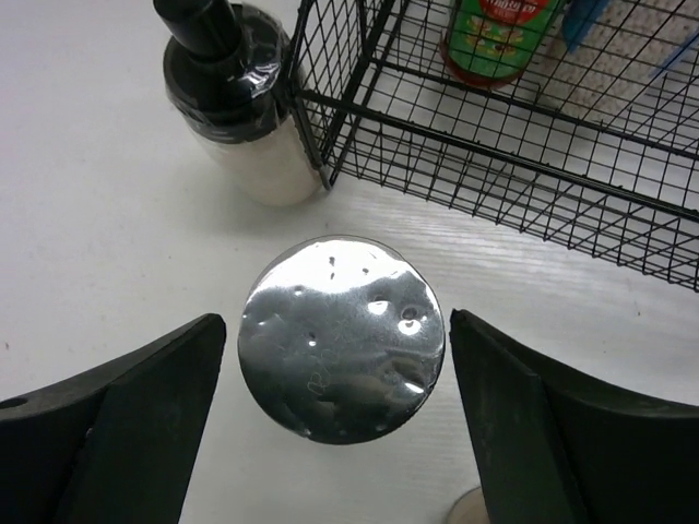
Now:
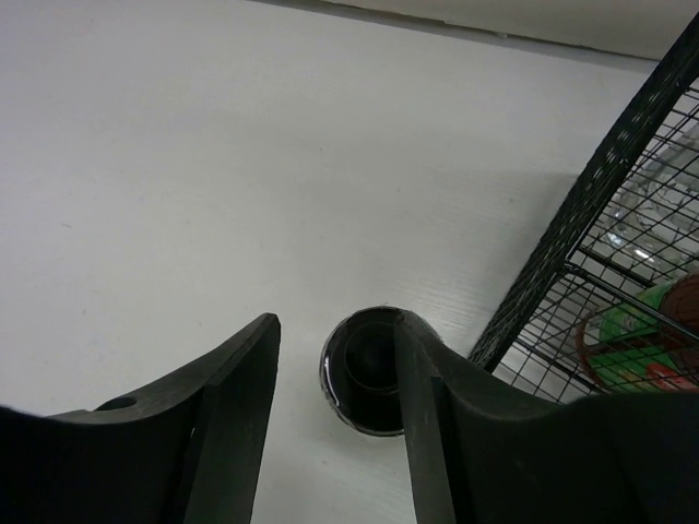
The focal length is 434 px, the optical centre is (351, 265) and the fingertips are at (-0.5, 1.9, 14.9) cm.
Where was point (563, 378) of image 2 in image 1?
[436, 90]
